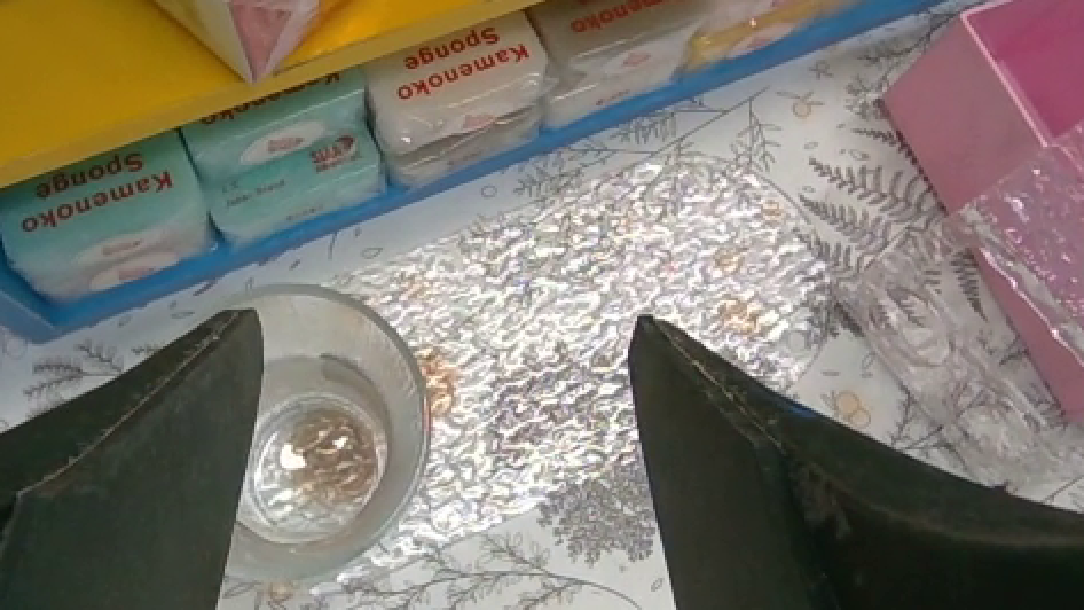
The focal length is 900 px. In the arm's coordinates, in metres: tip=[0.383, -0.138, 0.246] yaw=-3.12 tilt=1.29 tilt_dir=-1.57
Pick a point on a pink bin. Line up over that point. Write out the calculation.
Pink bin: pixel (1025, 65)
Where the gripper would land: (423, 449)
Error right in the image ≈ 0.268 m
Error up in the image ≈ 0.183 m
Image right, in the arm's axes = (cos(yaw), sin(yaw)) = (cos(-3.12), sin(-3.12)) = (-1.000, -0.022)
Image up, in the arm's axes = (-sin(yaw), cos(yaw)) = (0.022, -1.000)
Move = error right × image right + error up × image up = 0.268 × (-1.000, -0.022) + 0.183 × (0.022, -1.000) = (-0.264, -0.189) m
Goal = tip + move = (0.383, -0.138) + (-0.264, -0.189) = (0.119, -0.327) m
Distance to move = √((-0.264)² + (-0.189)²) = 0.325 m
Already lined up (within 0.02 m)? 0.325 ≥ 0.02, so no
